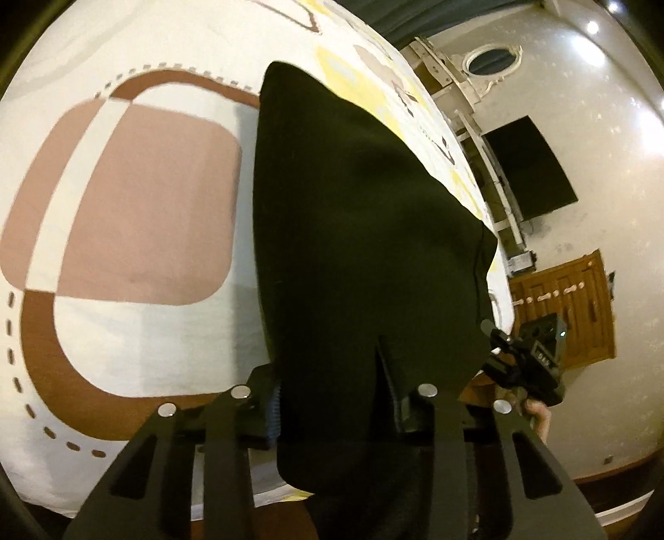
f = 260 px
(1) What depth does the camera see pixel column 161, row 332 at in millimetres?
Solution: 87 mm
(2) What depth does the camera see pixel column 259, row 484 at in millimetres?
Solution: 91 mm
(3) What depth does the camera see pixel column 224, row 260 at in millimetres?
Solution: 116 mm
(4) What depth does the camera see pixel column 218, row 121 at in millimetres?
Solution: 130 mm
